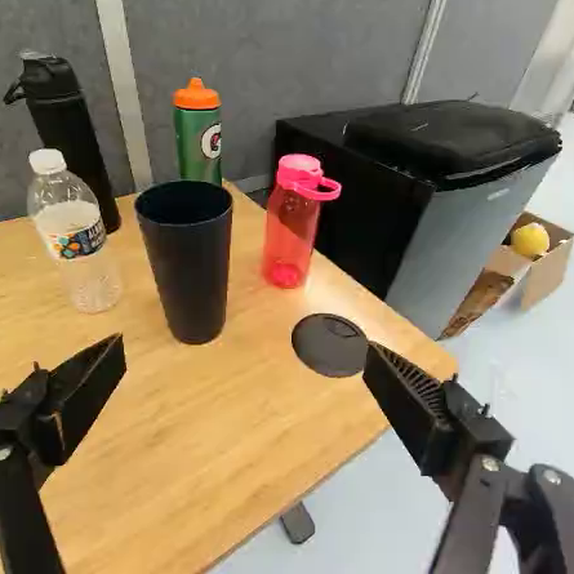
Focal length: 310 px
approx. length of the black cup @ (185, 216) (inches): 7.0
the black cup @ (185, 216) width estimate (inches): 2.9
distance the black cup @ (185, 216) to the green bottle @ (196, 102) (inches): 8.8
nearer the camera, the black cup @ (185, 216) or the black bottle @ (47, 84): black cup
